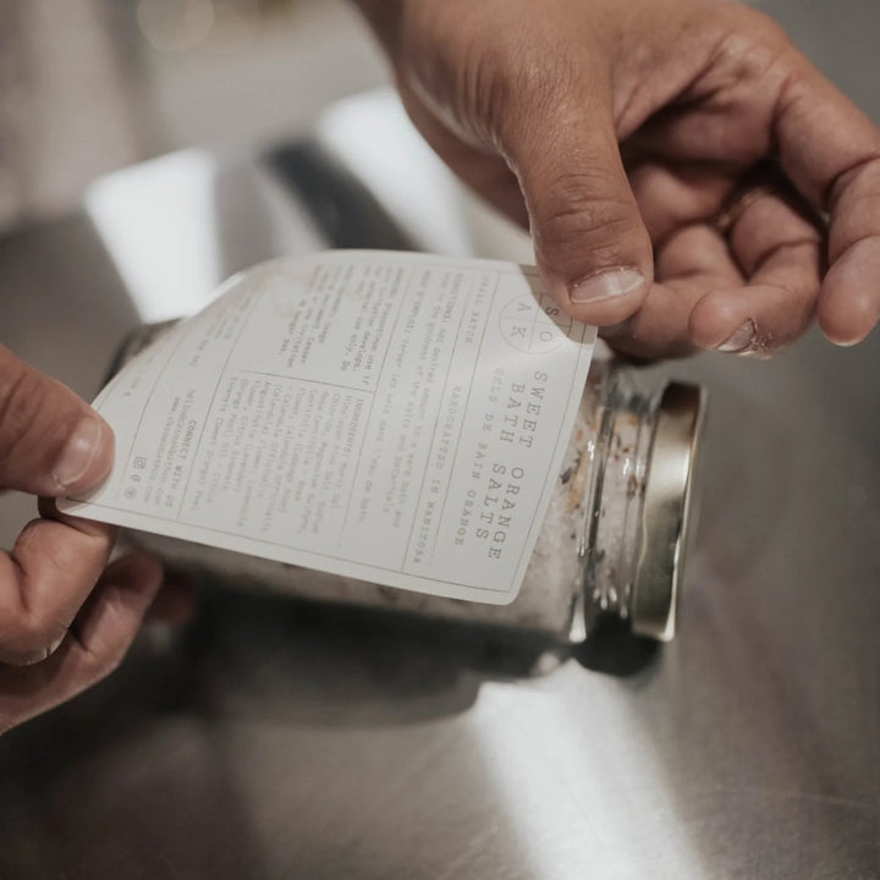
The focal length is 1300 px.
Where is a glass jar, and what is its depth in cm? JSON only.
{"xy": [575, 542], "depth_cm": 28.6}
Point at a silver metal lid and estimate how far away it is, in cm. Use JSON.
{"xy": [666, 510], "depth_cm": 28.6}
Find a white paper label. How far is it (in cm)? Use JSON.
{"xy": [356, 419], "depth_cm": 26.9}
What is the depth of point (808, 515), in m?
0.346
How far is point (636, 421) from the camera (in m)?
0.299
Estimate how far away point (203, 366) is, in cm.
27.8
